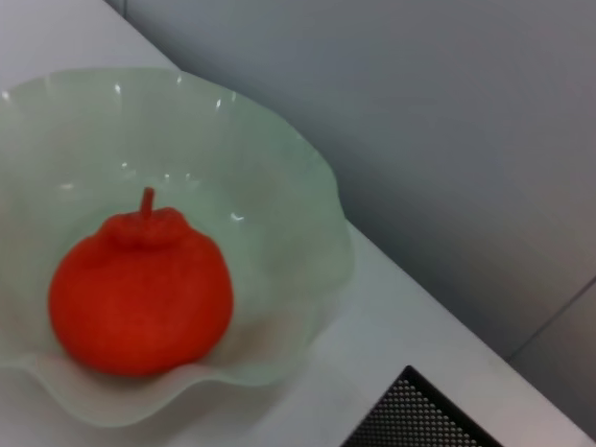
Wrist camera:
Is the surface at (31, 412) or the surface at (476, 323) the nearer one?
(A) the surface at (31, 412)
(B) the surface at (476, 323)
Answer: A
distance camera the surface at (246, 407)
(A) 688mm
(B) 330mm
(C) 1432mm
(D) 2982mm
Answer: B
Please tell me the depth of the surface at (455, 197) as seen from the camera.
(A) 1280mm
(B) 716mm
(C) 401mm
(D) 2288mm
Answer: C
From the camera, how far is the surface at (470, 208)?
(A) 398mm
(B) 669mm
Answer: A
What distance separates the surface at (282, 159) from the surface at (455, 197)?
(A) 114mm
(B) 64mm
Answer: A
